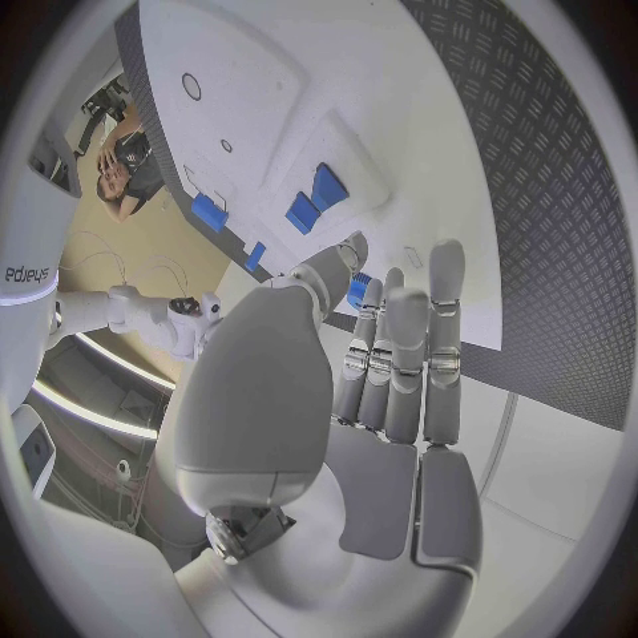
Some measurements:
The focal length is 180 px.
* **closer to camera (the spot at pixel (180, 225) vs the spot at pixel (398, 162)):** the spot at pixel (398, 162)
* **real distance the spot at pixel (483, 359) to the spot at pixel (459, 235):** 186 mm
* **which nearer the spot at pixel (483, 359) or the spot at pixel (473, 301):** the spot at pixel (473, 301)
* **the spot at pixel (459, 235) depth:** 89 mm
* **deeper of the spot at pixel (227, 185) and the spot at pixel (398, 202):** the spot at pixel (227, 185)
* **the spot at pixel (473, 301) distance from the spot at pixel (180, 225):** 2558 mm
